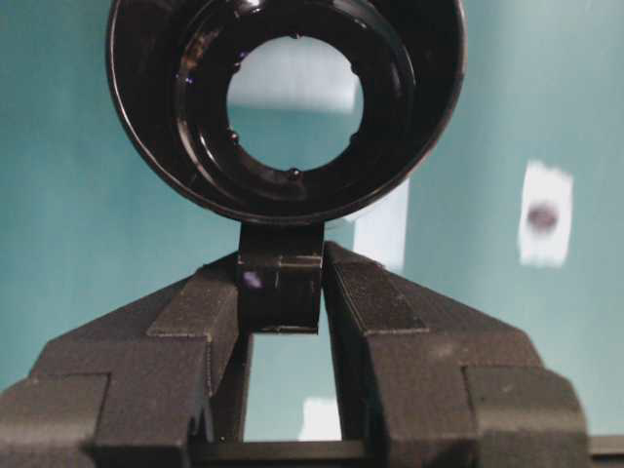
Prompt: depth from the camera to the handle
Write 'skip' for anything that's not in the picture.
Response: Approximately 12.5 centimetres

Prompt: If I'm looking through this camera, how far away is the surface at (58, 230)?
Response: Approximately 22.3 centimetres

